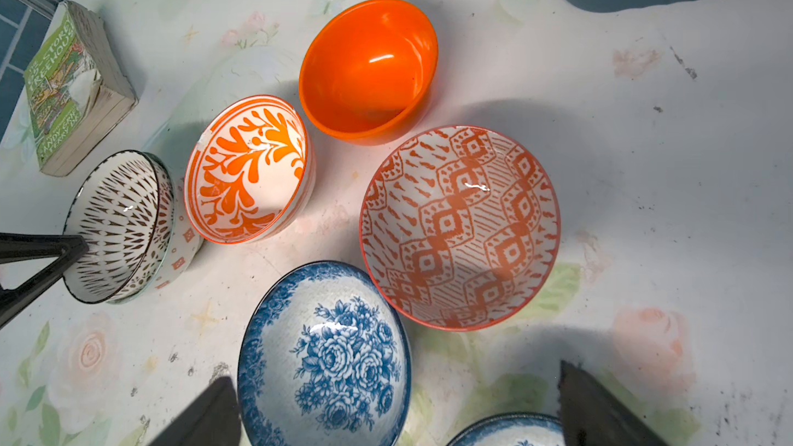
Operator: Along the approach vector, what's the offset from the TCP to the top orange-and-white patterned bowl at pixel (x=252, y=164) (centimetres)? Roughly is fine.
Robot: 23 cm
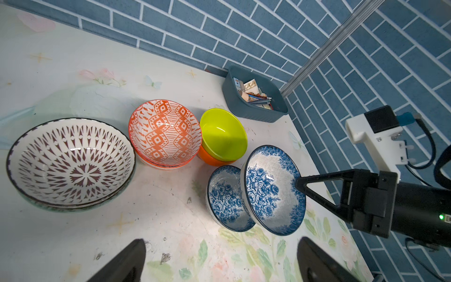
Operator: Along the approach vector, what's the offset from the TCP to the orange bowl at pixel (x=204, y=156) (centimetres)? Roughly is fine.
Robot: 22 cm
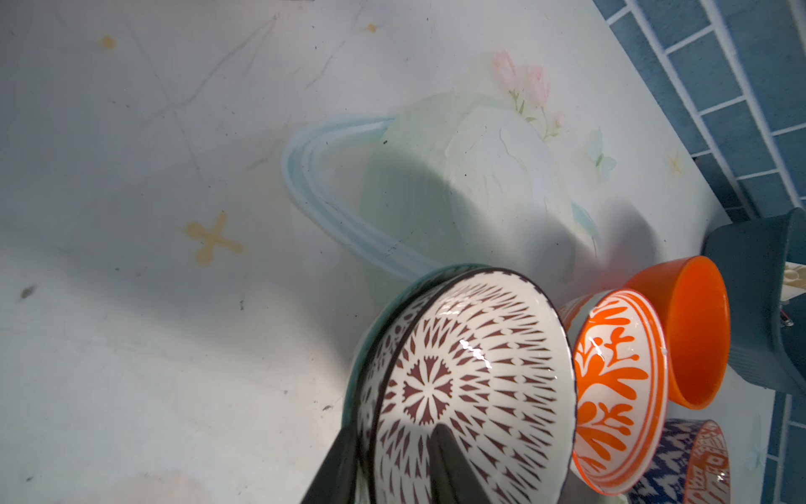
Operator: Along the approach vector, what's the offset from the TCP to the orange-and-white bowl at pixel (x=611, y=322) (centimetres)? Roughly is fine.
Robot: 10 cm
